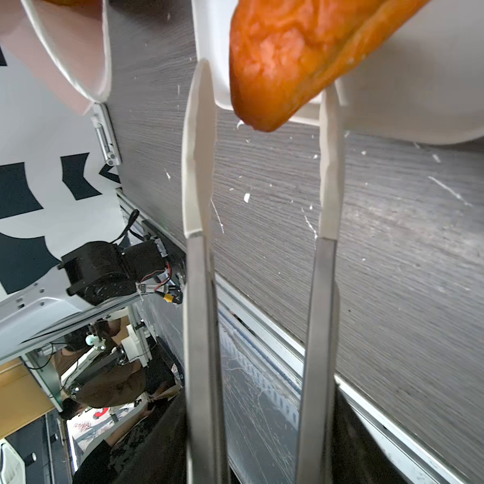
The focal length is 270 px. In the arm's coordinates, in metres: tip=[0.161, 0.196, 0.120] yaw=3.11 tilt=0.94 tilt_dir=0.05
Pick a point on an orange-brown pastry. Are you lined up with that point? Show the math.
Orange-brown pastry: at (301, 55)
Where the gripper would land if lowered vertically: (413, 278)
Gap right in the image ≈ -0.027 m
Gap up in the image ≈ 0.096 m
Image right, in the arm's axes = (cos(yaw), sin(yaw)) = (cos(3.11), sin(3.11)) = (-1.000, 0.032)
Image up, in the arm's axes = (-sin(yaw), cos(yaw)) = (-0.032, -1.000)
Move = gap right × image right + gap up × image up = -0.027 × (-1.000, 0.032) + 0.096 × (-0.032, -1.000) = (0.024, -0.097) m
Target = tip + move = (0.161, 0.196) + (0.024, -0.097) = (0.185, 0.099) m
Distance to move = √(0.024² + (-0.097)²) = 0.100 m
Lined up (within 0.02 m)? 0.100 ≥ 0.02, so no
